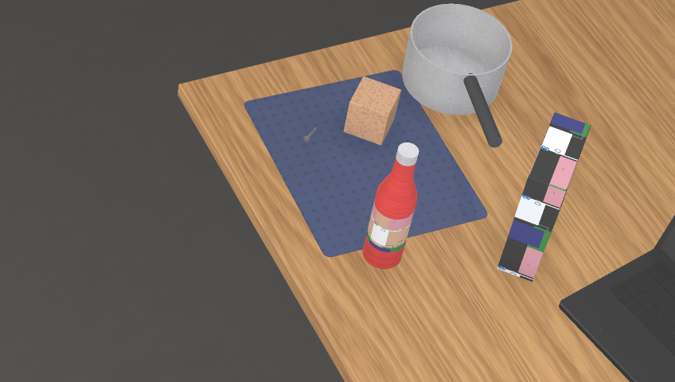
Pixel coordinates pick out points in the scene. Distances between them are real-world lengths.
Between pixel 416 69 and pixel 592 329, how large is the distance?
1.753 ft

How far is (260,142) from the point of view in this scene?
2620mm

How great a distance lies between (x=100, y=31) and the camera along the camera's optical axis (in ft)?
13.156

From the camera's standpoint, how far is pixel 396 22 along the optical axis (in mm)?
4183

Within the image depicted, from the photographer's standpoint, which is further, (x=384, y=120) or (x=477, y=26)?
(x=477, y=26)

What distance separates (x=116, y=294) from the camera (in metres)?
3.489

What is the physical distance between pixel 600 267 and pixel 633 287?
64 mm

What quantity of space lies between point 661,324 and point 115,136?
1.683 meters

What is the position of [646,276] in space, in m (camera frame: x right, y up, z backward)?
(0.474, -0.131, -2.529)

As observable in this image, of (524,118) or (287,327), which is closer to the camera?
(524,118)

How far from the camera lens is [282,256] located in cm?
247.0

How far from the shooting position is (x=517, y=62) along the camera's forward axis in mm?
2830

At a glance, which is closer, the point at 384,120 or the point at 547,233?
the point at 547,233

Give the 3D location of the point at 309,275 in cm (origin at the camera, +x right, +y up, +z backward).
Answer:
(-4.2, -12.6, -245.3)

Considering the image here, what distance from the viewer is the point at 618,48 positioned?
289.1 centimetres

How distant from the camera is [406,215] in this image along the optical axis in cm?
239.5

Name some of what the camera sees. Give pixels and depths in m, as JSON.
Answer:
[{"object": "box", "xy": [372, 111], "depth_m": 2.604}, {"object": "pot", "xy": [459, 52], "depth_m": 2.817}]

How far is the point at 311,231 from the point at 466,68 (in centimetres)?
47.1
